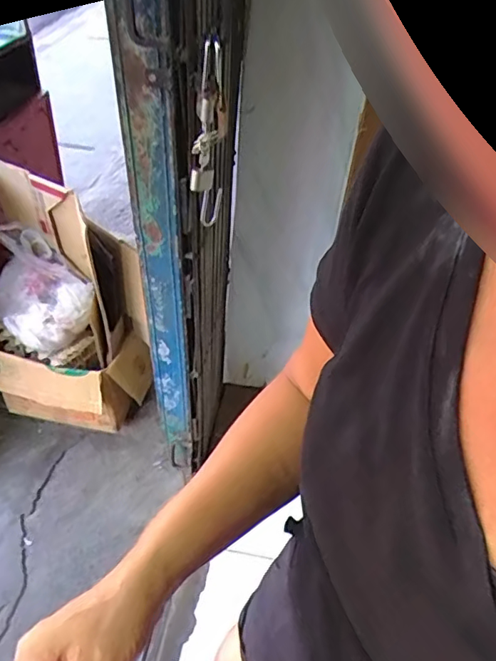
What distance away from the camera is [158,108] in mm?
801

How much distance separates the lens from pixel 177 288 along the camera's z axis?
3.417 ft

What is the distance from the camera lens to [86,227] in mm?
1148

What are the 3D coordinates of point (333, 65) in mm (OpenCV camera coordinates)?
(178, -550, 1086)

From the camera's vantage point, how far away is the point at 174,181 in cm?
86.1

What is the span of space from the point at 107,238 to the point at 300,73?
1.861 feet

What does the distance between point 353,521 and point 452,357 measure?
0.11m

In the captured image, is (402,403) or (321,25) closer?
(402,403)

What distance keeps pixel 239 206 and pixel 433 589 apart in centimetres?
114.3

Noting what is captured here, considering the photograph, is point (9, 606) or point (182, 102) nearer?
point (182, 102)

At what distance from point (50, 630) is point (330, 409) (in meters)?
0.23

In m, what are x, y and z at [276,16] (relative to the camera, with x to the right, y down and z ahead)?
(0.056, -0.612, 1.023)

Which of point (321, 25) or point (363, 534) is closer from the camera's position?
point (363, 534)

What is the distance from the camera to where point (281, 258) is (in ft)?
4.60

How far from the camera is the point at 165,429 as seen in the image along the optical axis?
1.43 m

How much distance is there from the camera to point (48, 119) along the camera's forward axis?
170.4 centimetres

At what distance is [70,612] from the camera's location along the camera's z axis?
1.110 feet

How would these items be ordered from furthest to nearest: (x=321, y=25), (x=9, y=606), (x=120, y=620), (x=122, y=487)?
(x=122, y=487)
(x=9, y=606)
(x=321, y=25)
(x=120, y=620)

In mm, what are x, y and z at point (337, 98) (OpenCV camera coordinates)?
(190, -493, 1116)

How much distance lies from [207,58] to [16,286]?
35.30 inches

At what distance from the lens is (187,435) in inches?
55.23

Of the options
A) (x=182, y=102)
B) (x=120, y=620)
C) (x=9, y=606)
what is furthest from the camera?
(x=9, y=606)
